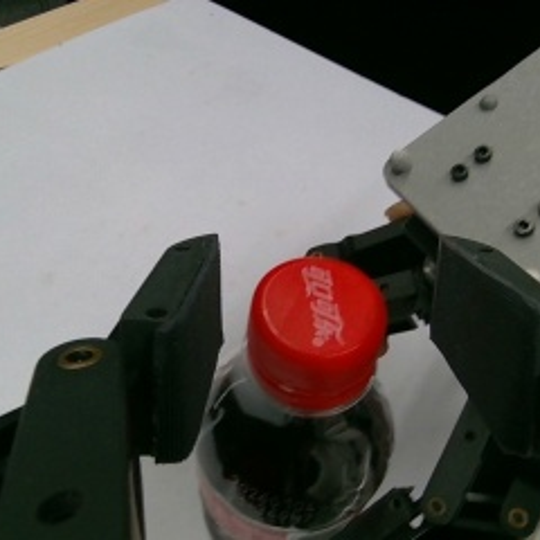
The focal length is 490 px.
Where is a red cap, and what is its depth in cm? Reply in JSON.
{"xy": [316, 327], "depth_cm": 10.7}
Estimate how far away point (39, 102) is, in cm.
43.3
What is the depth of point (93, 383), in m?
0.066
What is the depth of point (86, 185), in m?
0.384
